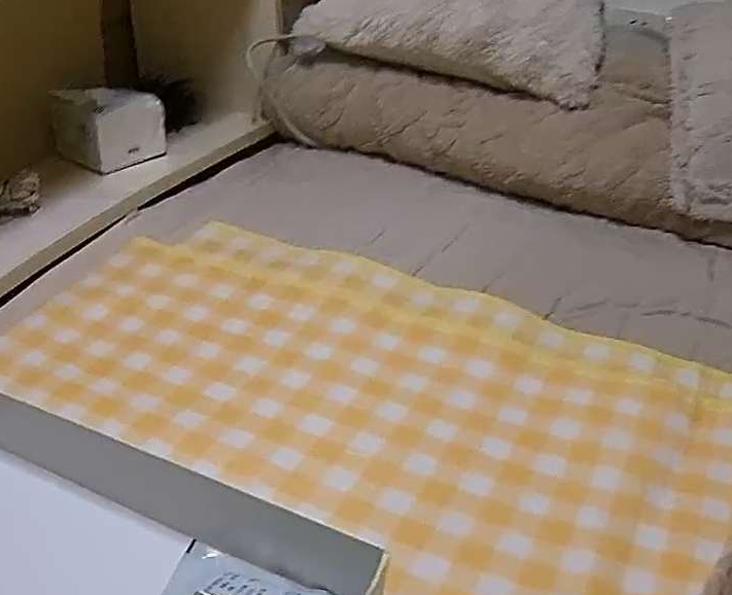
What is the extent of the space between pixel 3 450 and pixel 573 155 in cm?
67.1

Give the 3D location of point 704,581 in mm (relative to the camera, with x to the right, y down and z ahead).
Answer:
(200, 156, 393)

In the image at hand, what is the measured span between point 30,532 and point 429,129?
0.673m

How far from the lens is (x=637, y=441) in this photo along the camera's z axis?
19.86 inches

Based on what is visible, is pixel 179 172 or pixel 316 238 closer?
pixel 316 238

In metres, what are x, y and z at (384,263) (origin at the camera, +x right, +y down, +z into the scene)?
(0.017, -0.033, 0.724)

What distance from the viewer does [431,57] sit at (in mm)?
926

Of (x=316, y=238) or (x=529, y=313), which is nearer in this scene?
(x=529, y=313)

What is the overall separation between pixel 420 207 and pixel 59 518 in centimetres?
54.5

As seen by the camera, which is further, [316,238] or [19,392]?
[316,238]

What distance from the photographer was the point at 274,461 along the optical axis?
0.481 meters

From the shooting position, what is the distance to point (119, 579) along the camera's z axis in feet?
1.251

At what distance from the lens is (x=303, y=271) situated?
0.694 m

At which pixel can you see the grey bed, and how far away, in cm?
[636, 278], 72.6 cm

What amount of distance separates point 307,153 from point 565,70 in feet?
1.126

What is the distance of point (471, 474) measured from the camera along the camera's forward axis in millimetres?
482

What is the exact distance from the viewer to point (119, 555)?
15.64 inches

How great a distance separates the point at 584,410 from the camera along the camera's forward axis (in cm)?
53.7
